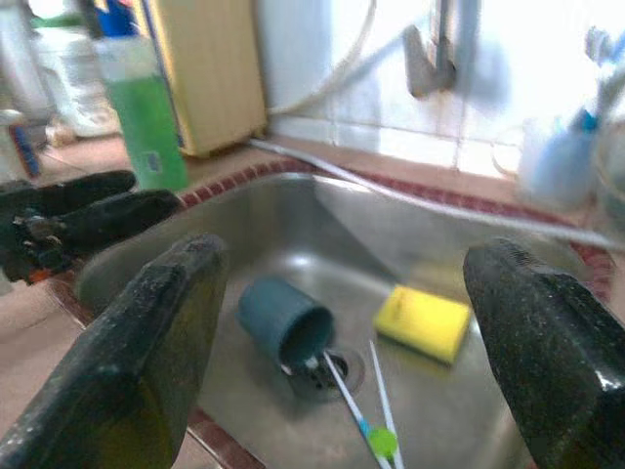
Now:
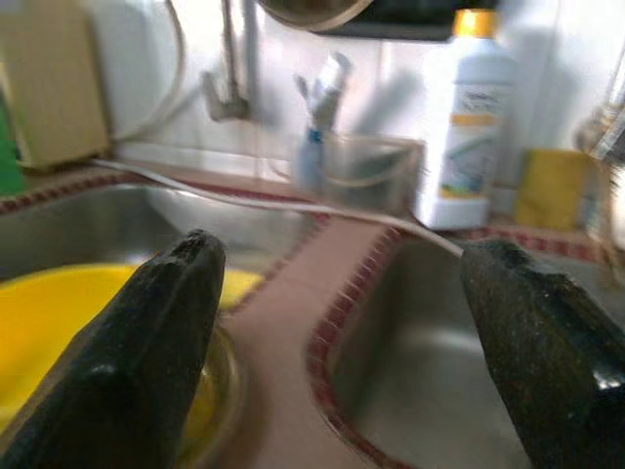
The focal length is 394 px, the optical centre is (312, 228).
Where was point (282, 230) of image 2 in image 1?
hidden
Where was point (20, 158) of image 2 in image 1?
[182, 146]
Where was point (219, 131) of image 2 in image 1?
[405, 104]
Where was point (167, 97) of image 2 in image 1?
[343, 62]
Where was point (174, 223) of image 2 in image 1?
[345, 222]
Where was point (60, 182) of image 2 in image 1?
[223, 170]
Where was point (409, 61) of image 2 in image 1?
out of view
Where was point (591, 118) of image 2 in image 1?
out of view
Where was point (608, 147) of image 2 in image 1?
out of view
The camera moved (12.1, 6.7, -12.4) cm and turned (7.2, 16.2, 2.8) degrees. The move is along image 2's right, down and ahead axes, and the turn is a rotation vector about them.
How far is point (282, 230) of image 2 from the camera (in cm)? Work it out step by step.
Same point in image 1: hidden, so can't triangulate
Estimated depth: about 54.9 cm
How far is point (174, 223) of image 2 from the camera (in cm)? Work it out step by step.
Same point in image 1: (345, 222)
Lens distortion: small
Corrected for the turn = (345, 222) rotated by (-7.2, -16.2, -2.8) degrees = (233, 273)
Disparity in x = 233 - 174 = 59 px
Pixels from centre = 233 - 312 = -79 px
Depth = (focal length * move right - pixels from centre * move ahead) / disparity = (394 * 12.1 - (-79) * (-12.4)) / 59 = (4767.4 - 979.6) / 59 = 3787.8 / 59 = 64.2 cm
